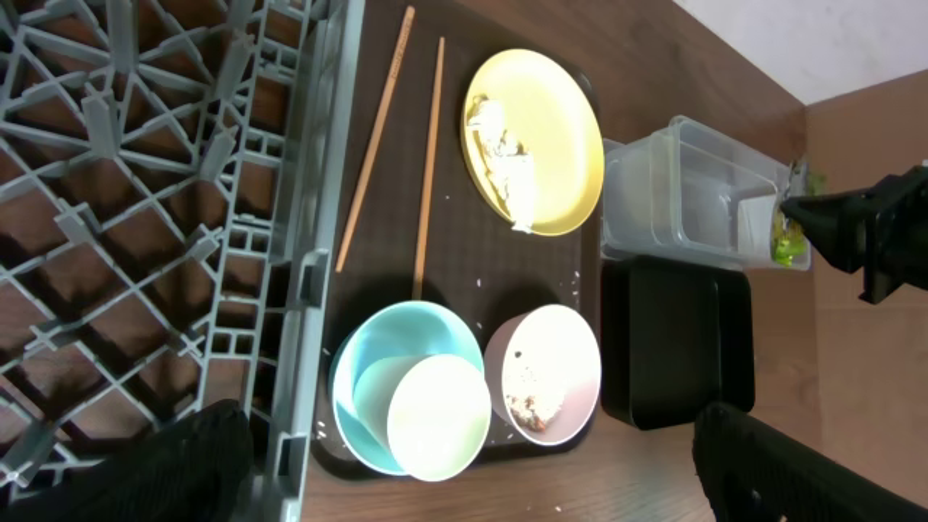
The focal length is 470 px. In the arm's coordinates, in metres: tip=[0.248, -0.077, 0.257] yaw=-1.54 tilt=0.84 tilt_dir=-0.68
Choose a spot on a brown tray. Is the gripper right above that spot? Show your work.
Brown tray: at (580, 276)
Spot straight below the gripper: (232, 359)
Error right in the image ≈ 0.335 m
Error up in the image ≈ 0.078 m
Image right, in the arm's axes = (cos(yaw), sin(yaw)) = (cos(-1.54), sin(-1.54)) = (0.031, -1.000)
Image up, in the arm's axes = (-sin(yaw), cos(yaw)) = (1.000, 0.031)
Move = error right * image right + error up * image up = 0.335 * (0.031, -1.000) + 0.078 * (1.000, 0.031) = (0.088, -0.333) m
Goal = tip + move = (0.248, -0.077) + (0.088, -0.333) = (0.336, -0.410) m
Distance to move = sqrt(0.088^2 + (-0.333)^2) = 0.344 m
Lined up (within 0.02 m)? 0.344 >= 0.02, so no
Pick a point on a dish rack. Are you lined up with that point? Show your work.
Dish rack: at (131, 218)
Spot straight below the gripper: (232, 359)
Error right in the image ≈ -0.061 m
Error up in the image ≈ 0.085 m
Image right, in the arm's axes = (cos(yaw), sin(yaw)) = (cos(-1.54), sin(-1.54)) = (0.031, -1.000)
Image up, in the arm's axes = (-sin(yaw), cos(yaw)) = (1.000, 0.031)
Move = error right * image right + error up * image up = -0.061 * (0.031, -1.000) + 0.085 * (1.000, 0.031) = (0.083, 0.064) m
Goal = tip + move = (0.248, -0.077) + (0.083, 0.064) = (0.331, -0.013) m
Distance to move = sqrt(0.083^2 + 0.064^2) = 0.105 m
Lined up (within 0.02 m)? 0.105 >= 0.02, so no
